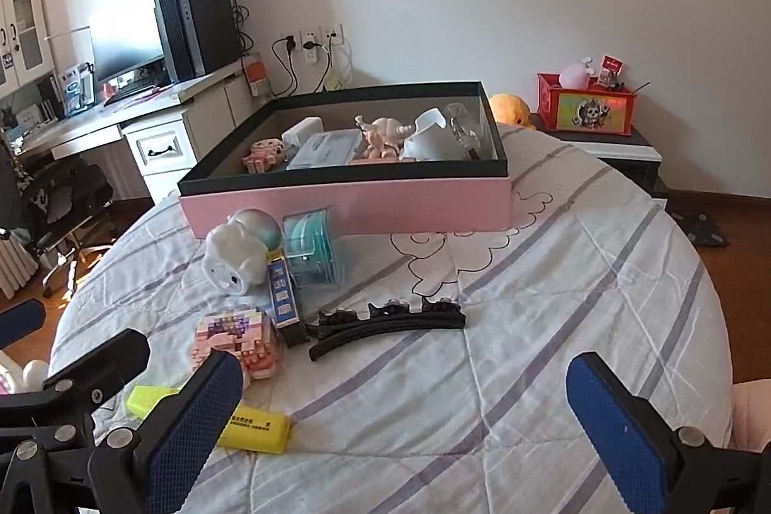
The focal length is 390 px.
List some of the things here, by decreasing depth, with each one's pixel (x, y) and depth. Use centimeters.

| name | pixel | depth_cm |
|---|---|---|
| red toy box | [593, 109] | 114.4 |
| orange plush toy | [509, 109] | 112.6 |
| white toy figurine | [385, 137] | 38.1 |
| pink storage box | [470, 196] | 27.8 |
| white toy figurine | [234, 260] | 23.8 |
| black hair clip | [338, 328] | 21.9 |
| pink toy block | [249, 335] | 20.1 |
| yellow highlighter | [247, 428] | 16.4 |

